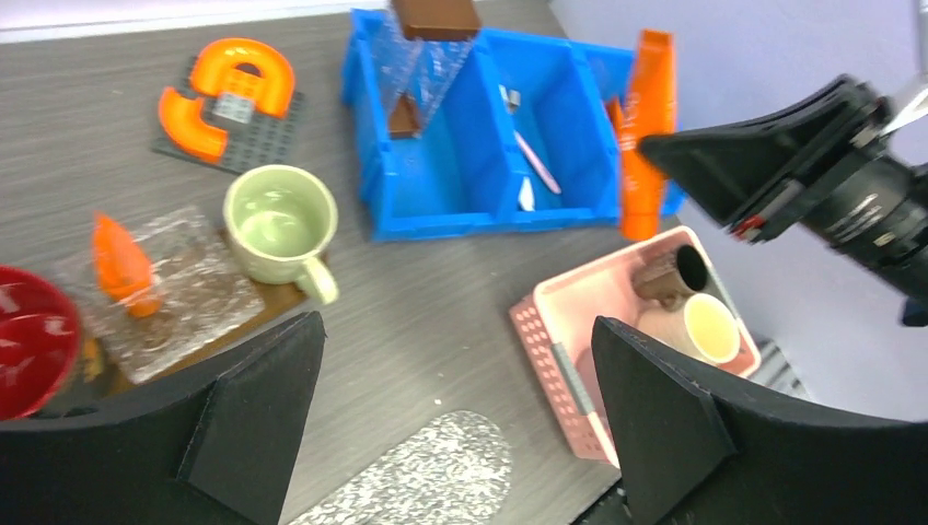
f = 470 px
Operator: How far in front of the end effector tip, along its axis, is the green mug at (278, 207)? Answer in a sentence.
Robot: Moving straight along its axis, the tool tip reaches the level of the green mug at (278, 207) after 10.3 in.
Operator: How far must you still advance to be level with the red mug at (39, 319)? Answer in a sentence.
Robot: Counting only the direction the gripper points, the red mug at (39, 319) is ahead of the jaw tips by 4.8 in.
Operator: How far is the red mug at (39, 319) displaced sideways from the gripper fingers? Answer in a sentence.
Robot: Taken left-right from the claw, the red mug at (39, 319) is located 12.9 in to the left.
Operator: So is the green mug at (278, 207) left of the fingers, or right of them? Answer in a sentence.
Robot: Aligning the TCP with the green mug at (278, 207) requires a shift to the left.
